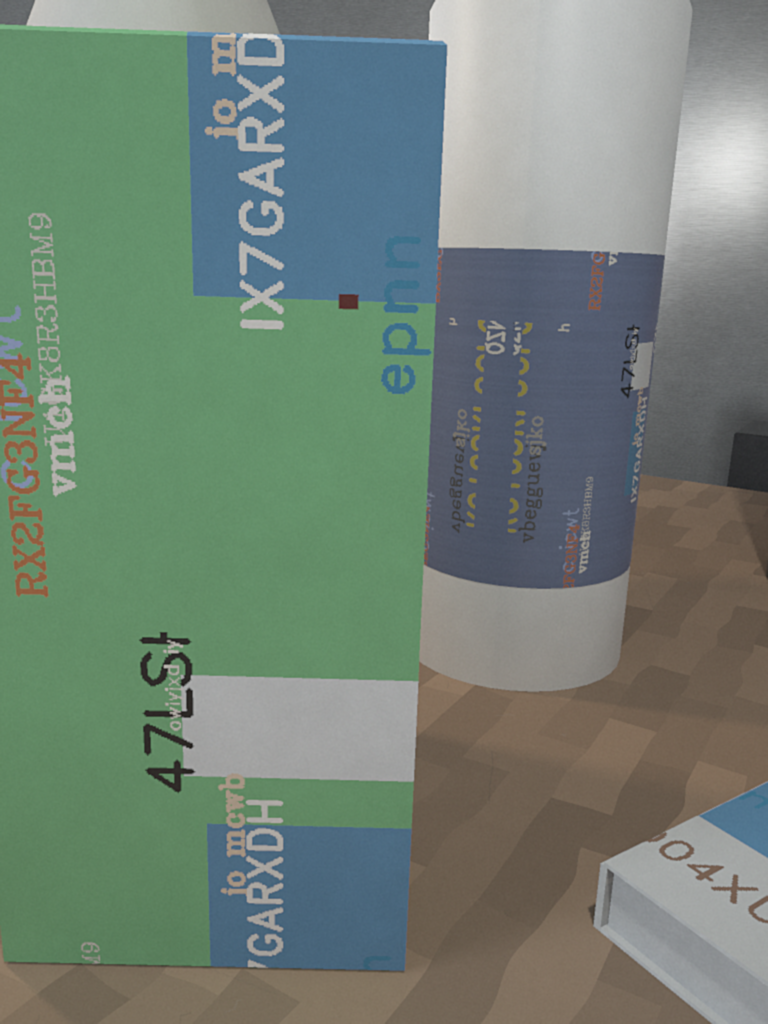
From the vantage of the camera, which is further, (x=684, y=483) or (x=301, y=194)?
(x=684, y=483)

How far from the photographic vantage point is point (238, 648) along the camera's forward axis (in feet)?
0.562

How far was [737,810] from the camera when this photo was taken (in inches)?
8.80

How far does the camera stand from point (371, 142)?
0.147 metres

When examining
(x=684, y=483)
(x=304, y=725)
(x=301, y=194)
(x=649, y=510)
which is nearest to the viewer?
(x=301, y=194)

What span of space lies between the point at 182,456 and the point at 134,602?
31 mm

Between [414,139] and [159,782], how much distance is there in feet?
0.431

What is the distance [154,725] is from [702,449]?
8.248 ft

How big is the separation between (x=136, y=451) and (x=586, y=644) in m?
0.211

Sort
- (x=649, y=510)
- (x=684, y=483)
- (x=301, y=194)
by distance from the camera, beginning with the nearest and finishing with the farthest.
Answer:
(x=301, y=194)
(x=649, y=510)
(x=684, y=483)

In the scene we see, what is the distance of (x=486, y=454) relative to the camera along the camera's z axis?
0.304 m

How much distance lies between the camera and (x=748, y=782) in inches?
10.61

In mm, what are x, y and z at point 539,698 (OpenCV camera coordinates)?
(56, 67, 318)

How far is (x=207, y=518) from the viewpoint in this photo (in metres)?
0.164

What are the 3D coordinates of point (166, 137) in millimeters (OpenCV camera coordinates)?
(-36, -62, 147)

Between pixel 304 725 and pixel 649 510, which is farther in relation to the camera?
pixel 649 510

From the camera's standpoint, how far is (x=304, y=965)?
19.2 cm

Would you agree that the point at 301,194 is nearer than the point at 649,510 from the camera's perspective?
Yes

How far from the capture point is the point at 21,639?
17.1 centimetres

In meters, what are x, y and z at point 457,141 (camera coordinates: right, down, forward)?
(0.024, -0.121, 0.288)

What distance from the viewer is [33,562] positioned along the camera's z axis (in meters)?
0.167

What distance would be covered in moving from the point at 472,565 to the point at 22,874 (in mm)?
179

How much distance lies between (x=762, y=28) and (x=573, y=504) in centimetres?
241.4
